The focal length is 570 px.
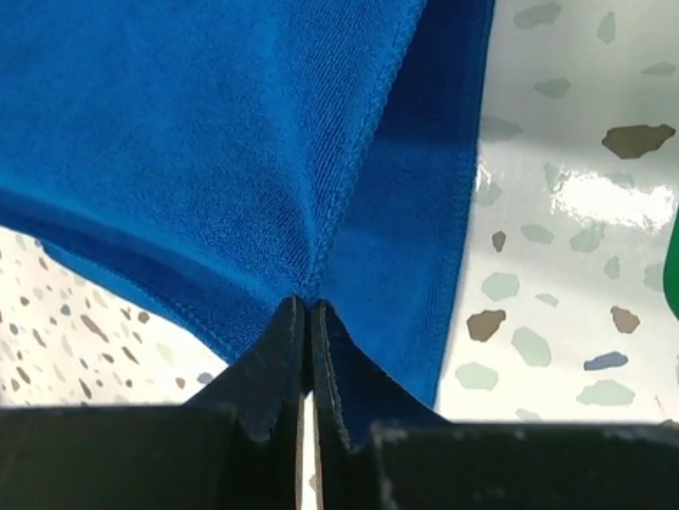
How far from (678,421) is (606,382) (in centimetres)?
2.7

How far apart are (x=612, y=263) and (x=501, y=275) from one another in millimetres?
40

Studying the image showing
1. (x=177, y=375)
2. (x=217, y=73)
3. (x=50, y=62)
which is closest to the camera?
(x=217, y=73)

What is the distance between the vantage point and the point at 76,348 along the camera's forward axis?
0.445 meters

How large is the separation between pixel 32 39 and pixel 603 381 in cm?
29.5

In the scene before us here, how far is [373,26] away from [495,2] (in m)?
0.047

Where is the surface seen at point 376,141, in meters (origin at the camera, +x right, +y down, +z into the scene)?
(0.014, -0.044, 0.219)

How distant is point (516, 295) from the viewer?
22.5cm

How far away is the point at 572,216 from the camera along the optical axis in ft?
0.658

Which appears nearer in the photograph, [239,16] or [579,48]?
[579,48]

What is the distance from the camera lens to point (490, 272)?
0.226 meters

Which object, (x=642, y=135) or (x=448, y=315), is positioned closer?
(x=642, y=135)

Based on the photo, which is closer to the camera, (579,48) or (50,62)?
(579,48)

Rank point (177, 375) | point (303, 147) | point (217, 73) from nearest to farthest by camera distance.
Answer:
point (303, 147) < point (217, 73) < point (177, 375)

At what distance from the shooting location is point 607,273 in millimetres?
203

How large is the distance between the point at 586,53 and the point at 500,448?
176 mm

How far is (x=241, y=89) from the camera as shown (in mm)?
197

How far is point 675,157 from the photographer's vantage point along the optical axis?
177 millimetres

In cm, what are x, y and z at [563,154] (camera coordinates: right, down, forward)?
(7.6, -3.4, 19.3)

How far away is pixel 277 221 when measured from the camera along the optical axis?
159 mm

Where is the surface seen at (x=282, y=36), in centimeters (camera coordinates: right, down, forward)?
(-1.9, -7.2, 18.4)

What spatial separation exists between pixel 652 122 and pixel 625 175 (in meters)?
0.018

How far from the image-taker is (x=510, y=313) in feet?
0.752
